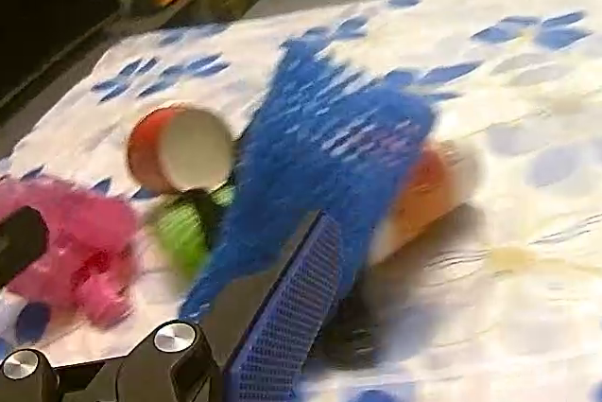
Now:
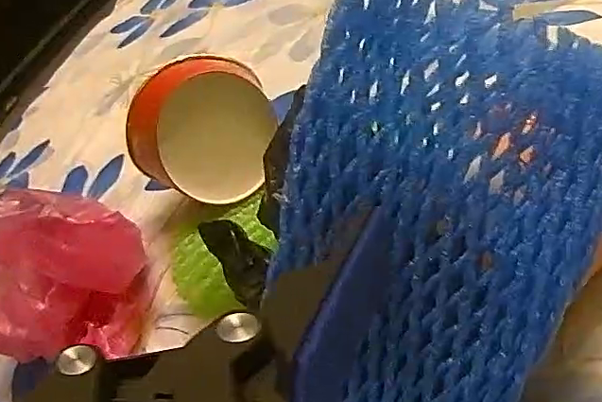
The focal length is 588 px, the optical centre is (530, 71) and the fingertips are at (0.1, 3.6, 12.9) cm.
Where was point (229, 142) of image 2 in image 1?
[206, 156]
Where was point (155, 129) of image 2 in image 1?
[156, 143]
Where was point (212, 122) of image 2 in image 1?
[196, 142]
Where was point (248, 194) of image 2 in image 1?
[215, 191]
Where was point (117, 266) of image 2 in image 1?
[116, 233]
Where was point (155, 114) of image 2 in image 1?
[156, 134]
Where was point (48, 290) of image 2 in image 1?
[68, 243]
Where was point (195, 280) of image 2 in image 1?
[174, 239]
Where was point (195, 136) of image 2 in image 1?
[186, 149]
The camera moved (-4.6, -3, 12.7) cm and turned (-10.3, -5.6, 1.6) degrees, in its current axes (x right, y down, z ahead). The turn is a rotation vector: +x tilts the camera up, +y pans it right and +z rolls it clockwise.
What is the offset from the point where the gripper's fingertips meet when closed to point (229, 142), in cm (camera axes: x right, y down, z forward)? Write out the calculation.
Same point in image 1: (206, 156)
Lens distortion: too large to triangulate
Estimated depth ≈ 20.4 cm
Right of the camera ≈ -11.6 cm
Down from the camera ≈ 2.7 cm
Offset = (right, down, depth) - fingertips = (-11.6, 2.7, 20.4) - (0.1, 3.6, 12.9) = (-11.7, -0.9, 7.5) cm
Between the fingers? no
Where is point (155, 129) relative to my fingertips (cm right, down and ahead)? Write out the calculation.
Same point in image 1: (156, 143)
Lens distortion: too large to triangulate
Estimated depth ≈ 18.7 cm
Right of the camera ≈ -14.1 cm
Down from the camera ≈ 2.2 cm
Offset = (right, down, depth) - fingertips = (-14.1, 2.2, 18.7) - (0.1, 3.6, 12.9) = (-14.2, -1.4, 5.8) cm
Between the fingers? no
